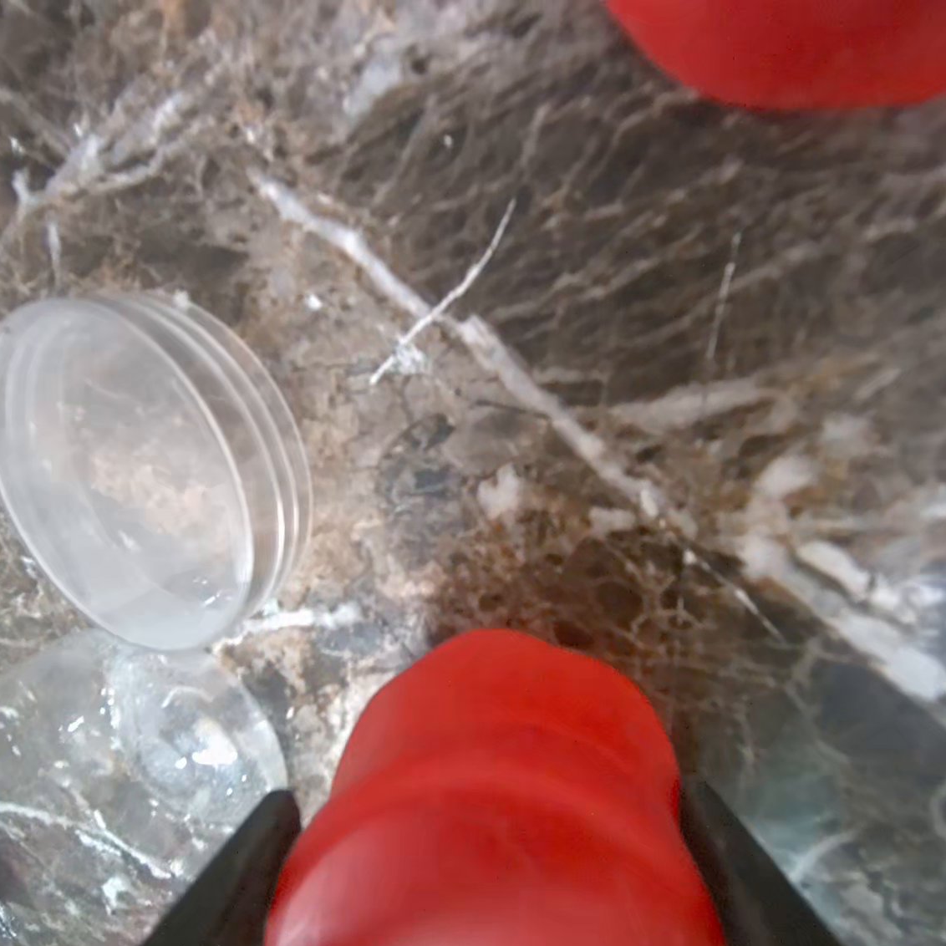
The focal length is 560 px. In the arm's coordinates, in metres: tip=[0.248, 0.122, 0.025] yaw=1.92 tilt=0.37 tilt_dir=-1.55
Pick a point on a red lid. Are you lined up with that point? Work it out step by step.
Red lid: at (498, 825)
Going straight down, the gripper lands at: (524, 742)
Error right in the picture ≈ 0.008 m (measured parallel to the ground, though from here the point appears left of the landing spot)
Error up in the picture ≈ 0.025 m (measured parallel to the ground, though from here the point appears below the landing spot)
Picture right, in the arm's axes = (cos(yaw), sin(yaw)) = (cos(1.92), sin(1.92)) = (-0.342, 0.940)
Picture up, in the arm's axes = (-sin(yaw), cos(yaw)) = (-0.940, -0.342)
Move = error right × picture right + error up × picture up = 0.008 × (-0.342, 0.940) + 0.025 × (-0.940, -0.342) = (-0.026, -0.001) m
Target = tip + move = (0.248, 0.122) + (-0.026, -0.001) = (0.222, 0.121) m
Length of the move = √((-0.026)² + (-0.001)²) = 0.026 m
Lined up (within 0.02 m)? 0.026 ≥ 0.02, so no
